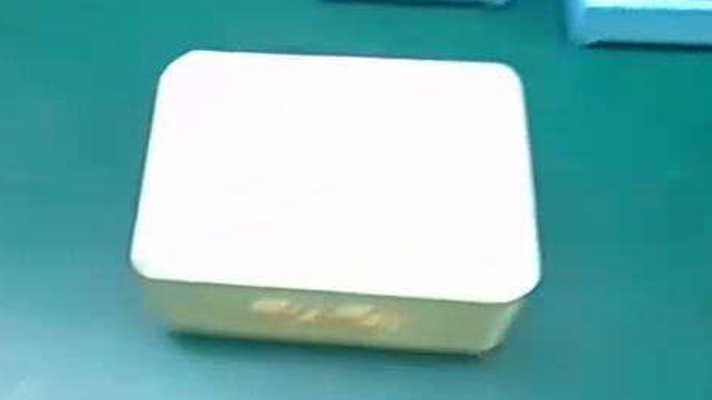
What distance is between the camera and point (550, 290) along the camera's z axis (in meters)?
0.403

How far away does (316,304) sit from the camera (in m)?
0.358

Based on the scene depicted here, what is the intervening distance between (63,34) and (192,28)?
2.88 inches

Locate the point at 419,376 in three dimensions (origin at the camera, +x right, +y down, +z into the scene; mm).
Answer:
(22, 68, 376)

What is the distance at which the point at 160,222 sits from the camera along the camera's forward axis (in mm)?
351

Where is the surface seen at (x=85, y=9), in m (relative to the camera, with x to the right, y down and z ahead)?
(-0.153, -0.108, 0.519)

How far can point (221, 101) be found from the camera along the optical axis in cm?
38.6

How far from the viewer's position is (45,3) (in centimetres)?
51.3

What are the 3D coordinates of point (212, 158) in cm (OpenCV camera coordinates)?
(-5.7, -1.6, 37.2)

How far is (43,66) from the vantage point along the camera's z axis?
0.499 meters

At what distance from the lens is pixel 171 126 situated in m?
0.375

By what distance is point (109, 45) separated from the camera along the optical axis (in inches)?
20.34

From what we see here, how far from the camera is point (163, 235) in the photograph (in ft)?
1.143
